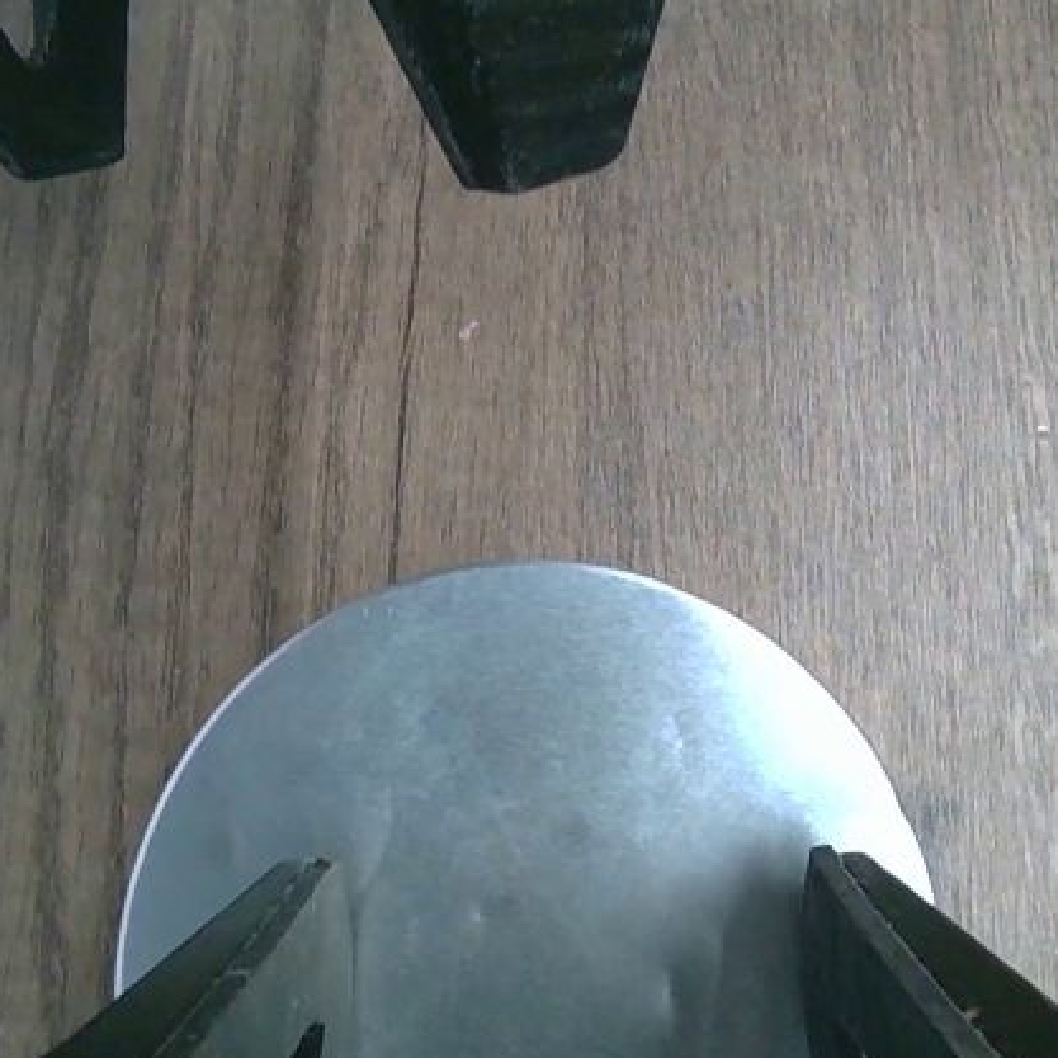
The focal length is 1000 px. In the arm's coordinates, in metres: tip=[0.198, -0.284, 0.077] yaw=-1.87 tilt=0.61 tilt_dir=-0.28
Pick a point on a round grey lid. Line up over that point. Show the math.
Round grey lid: pixel (569, 777)
Spot straight below the gripper: (577, 915)
Offset right in the image ≈ -0.001 m
Offset up in the image ≈ 0.013 m
Image right, in the arm's axes = (cos(yaw), sin(yaw)) = (cos(-1.87), sin(-1.87)) = (-0.295, -0.956)
Image up, in the arm's axes = (-sin(yaw), cos(yaw)) = (0.956, -0.295)
Move = offset right * image right + offset up * image up = -0.001 * (-0.295, -0.956) + 0.013 * (0.956, -0.295) = (0.013, -0.003) m
New position = tip + move = (0.198, -0.284) + (0.013, -0.003) = (0.211, -0.287) m
Length of the move = sqrt(0.013^2 + (-0.003)^2) = 0.013 m
Lined up before the move (within 0.02 m)? 0.013 < 0.02, so yes
